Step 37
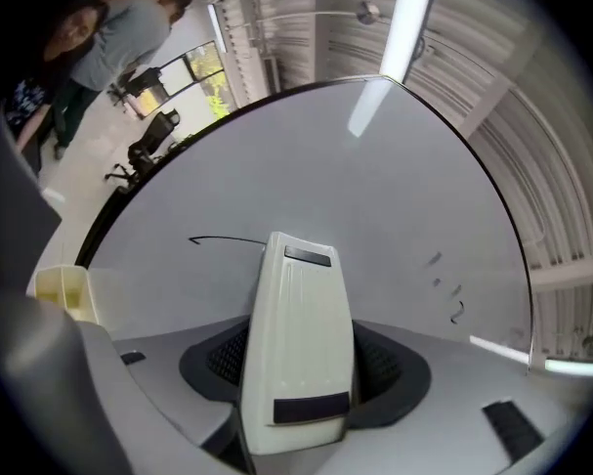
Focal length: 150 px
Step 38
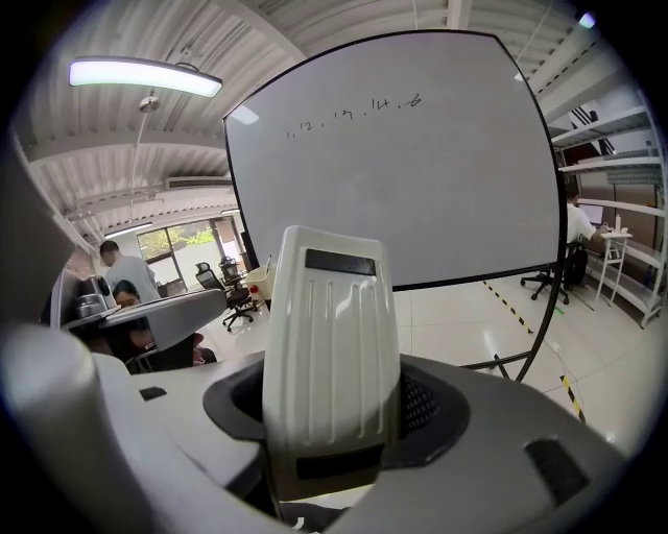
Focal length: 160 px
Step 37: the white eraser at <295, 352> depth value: 0.064 m.
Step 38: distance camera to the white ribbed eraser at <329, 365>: 0.062 m.
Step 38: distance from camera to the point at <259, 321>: 2.496 m.
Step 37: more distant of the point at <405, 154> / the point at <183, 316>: The point at <405, 154>.
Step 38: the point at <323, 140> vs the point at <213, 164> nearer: The point at <323, 140>.
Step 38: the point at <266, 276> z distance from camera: 0.534 m.
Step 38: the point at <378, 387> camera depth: 0.063 m.
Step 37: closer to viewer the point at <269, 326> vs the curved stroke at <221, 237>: The point at <269, 326>.
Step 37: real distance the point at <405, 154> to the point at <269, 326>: 0.215 m.
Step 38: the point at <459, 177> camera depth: 0.330 m.
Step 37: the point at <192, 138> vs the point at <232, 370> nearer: The point at <232, 370>.
